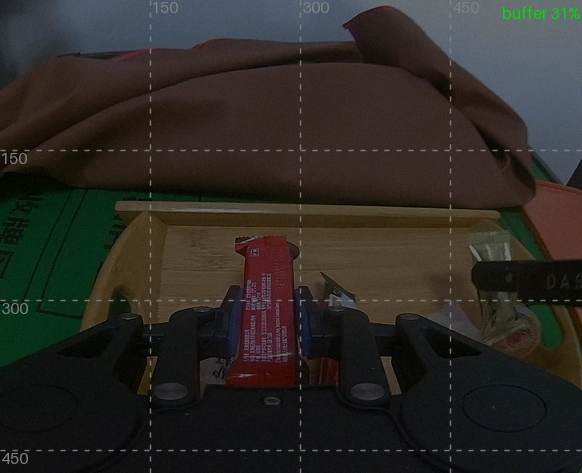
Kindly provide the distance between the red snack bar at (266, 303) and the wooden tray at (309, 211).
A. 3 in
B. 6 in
B. 6 in
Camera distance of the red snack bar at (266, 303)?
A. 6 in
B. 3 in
A. 6 in
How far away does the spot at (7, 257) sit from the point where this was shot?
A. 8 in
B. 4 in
A. 8 in
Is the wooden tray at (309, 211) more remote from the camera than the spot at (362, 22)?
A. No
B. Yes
A. No
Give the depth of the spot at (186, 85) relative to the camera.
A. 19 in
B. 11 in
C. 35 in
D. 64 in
B. 11 in
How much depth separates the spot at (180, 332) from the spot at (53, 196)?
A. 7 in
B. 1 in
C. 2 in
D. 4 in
A. 7 in
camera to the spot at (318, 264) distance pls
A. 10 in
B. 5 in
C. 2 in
A. 10 in
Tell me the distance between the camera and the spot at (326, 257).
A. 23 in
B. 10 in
B. 10 in
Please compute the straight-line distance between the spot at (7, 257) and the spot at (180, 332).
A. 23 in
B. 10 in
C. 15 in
B. 10 in
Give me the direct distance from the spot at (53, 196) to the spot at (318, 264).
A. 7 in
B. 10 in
B. 10 in
